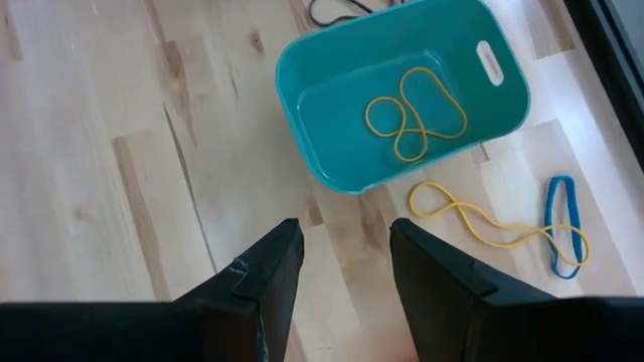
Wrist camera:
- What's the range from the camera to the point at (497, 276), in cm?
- I'd estimate 6.8 cm.
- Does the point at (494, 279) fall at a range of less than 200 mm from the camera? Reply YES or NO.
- YES
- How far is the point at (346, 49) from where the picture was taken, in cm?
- Roughly 23.1 cm.
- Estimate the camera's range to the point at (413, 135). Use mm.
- The depth is 258 mm.
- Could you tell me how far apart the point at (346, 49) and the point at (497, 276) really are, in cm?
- That's roughly 19.8 cm.
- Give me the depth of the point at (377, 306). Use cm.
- Roughly 24.1 cm.
